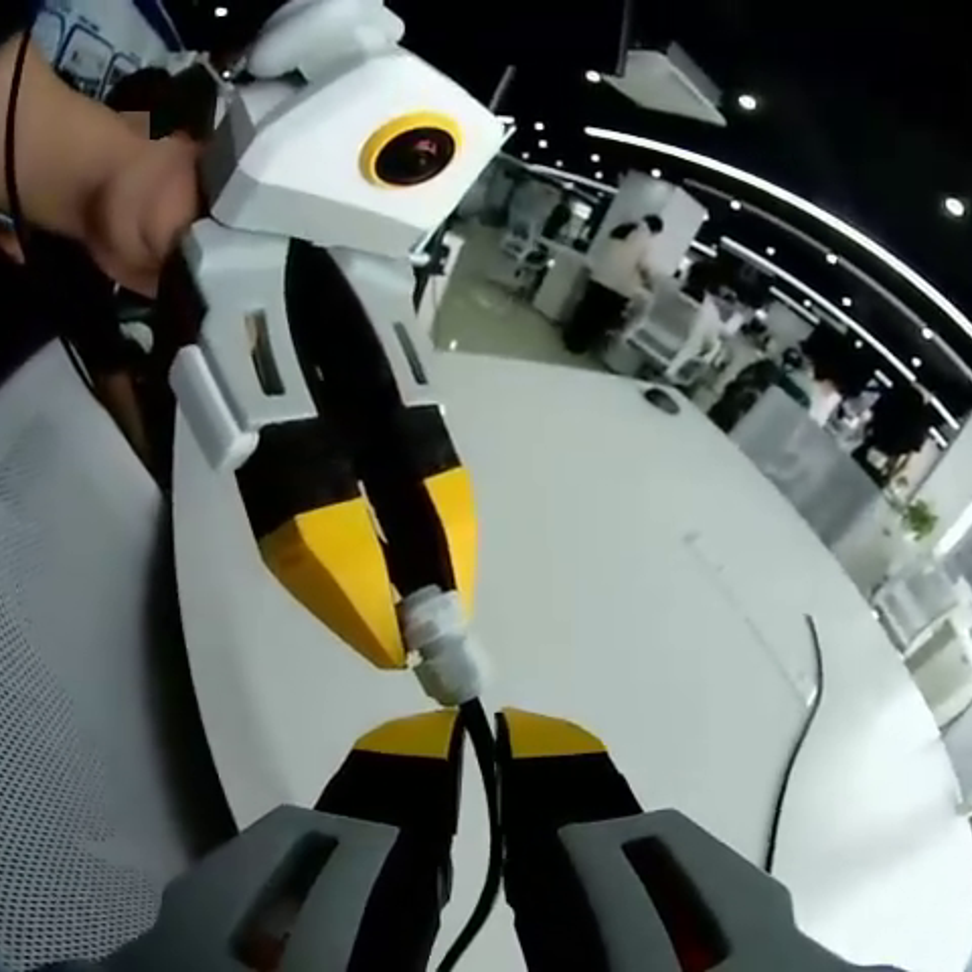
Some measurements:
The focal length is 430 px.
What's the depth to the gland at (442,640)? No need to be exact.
~0.11 m

